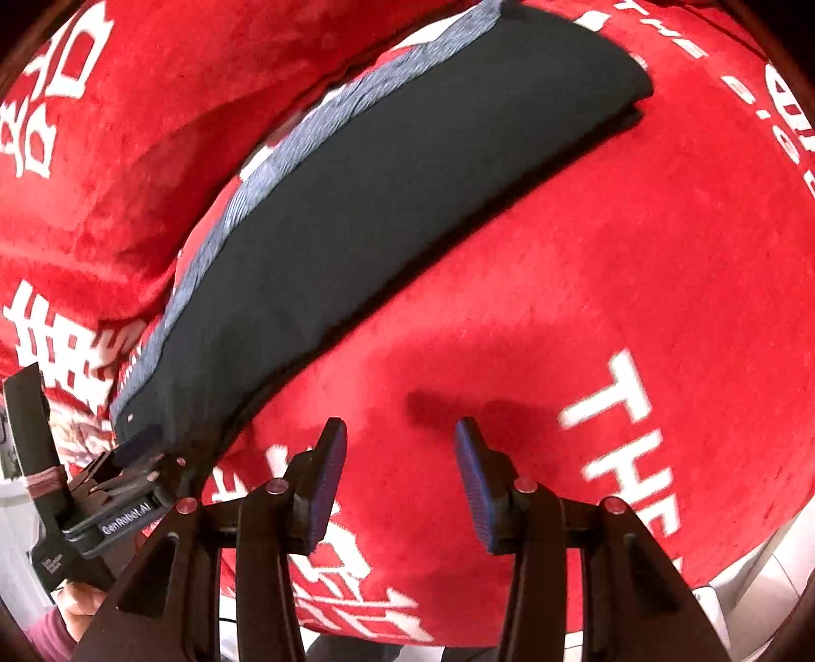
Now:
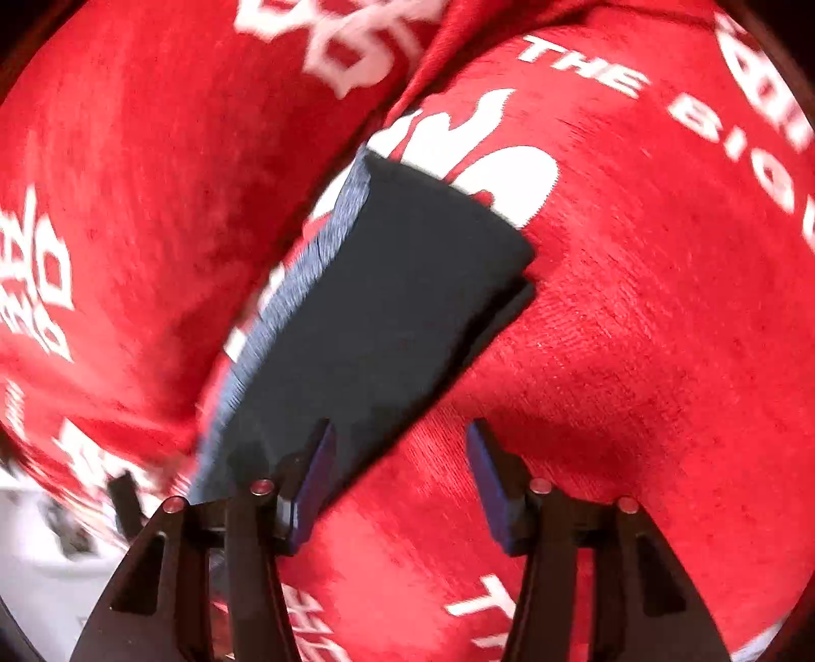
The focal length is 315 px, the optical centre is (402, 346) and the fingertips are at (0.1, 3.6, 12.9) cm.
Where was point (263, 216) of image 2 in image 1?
[353, 27]
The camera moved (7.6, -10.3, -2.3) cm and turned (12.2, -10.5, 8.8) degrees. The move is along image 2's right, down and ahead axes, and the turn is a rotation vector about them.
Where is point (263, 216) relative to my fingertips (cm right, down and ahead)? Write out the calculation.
Match in image 1: (353, 27)
Lens distortion: too large to triangulate
Depth ≈ 23.3 cm
Right of the camera ≈ -11.8 cm
Down from the camera ≈ -11.0 cm
Offset = (right, down, depth) − fingertips = (-11.8, -11.0, 23.3) − (0.1, 3.6, 12.9) = (-11.9, -14.6, 10.4) cm
Would closing now pinch that exact spot? no
